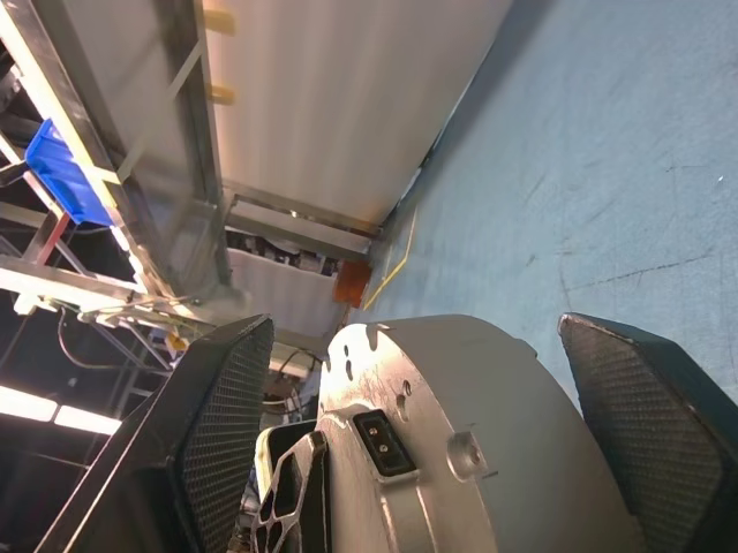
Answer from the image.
In this picture, how far from the camera is the housing @ [450, 438]?
A) 0.071m
B) 0.035m
C) 0.008m
D) 0.017m
A)
Which has the lower depth value, the spot at [617, 462] or the spot at [648, 272]?
A) the spot at [617, 462]
B) the spot at [648, 272]
A)
am i right that the spot at [519, 88] is further from camera than the spot at [405, 230]
A) No
B) Yes
A)
